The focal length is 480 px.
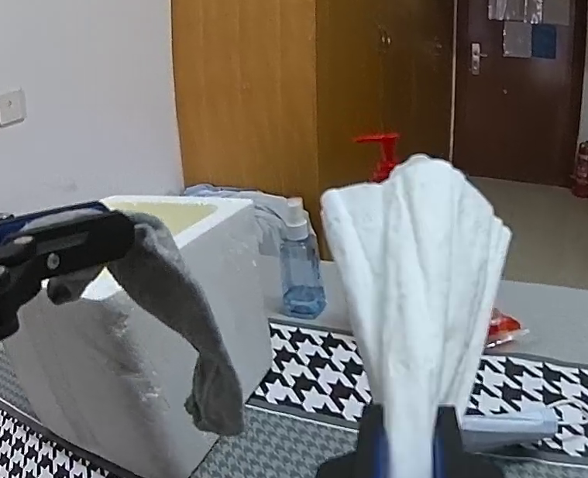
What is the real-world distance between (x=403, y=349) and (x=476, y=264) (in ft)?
0.143

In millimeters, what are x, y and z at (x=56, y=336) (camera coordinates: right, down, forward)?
(-164, 59, 288)

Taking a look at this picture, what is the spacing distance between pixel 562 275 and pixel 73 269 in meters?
2.376

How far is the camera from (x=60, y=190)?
4.382 ft

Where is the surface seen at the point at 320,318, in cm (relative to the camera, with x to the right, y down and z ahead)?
(2.8, 8.7, 51.8)

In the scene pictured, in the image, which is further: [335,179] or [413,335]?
[335,179]

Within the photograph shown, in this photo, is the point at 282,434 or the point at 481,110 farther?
the point at 481,110

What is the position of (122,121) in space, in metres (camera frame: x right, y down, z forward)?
(-0.603, -0.406, 1.525)

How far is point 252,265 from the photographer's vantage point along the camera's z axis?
0.392 meters

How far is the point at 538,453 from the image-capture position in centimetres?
29.1

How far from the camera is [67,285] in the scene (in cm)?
18.3

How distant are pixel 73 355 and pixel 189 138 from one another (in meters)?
1.587

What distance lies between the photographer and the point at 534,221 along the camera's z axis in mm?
2751

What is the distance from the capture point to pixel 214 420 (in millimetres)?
241

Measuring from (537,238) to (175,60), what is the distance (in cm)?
216.3

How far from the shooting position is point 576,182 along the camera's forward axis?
3192 millimetres

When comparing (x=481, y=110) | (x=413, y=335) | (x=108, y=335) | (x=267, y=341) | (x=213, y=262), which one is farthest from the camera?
(x=481, y=110)

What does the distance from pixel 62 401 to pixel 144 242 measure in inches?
8.60

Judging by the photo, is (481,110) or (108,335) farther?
(481,110)

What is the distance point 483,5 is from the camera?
3.259m

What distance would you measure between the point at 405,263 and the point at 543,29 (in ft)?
12.687

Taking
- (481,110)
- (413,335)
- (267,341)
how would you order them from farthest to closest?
(481,110)
(267,341)
(413,335)

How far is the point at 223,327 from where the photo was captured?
356mm
